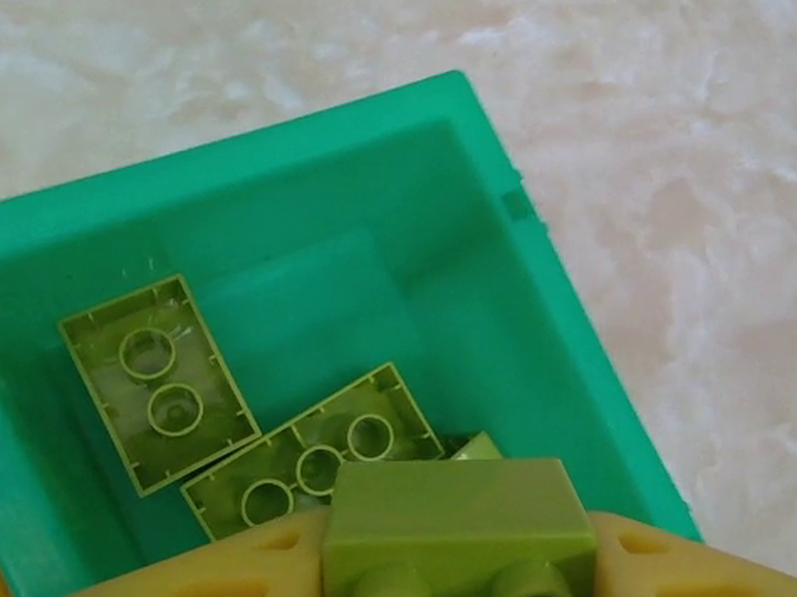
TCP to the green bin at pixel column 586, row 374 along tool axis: 5.7 centimeters.
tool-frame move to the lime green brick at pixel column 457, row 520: 0.0 centimeters left; 1.5 centimeters up; 1.1 centimeters back.
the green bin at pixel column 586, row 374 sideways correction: 2.9 centimeters right.
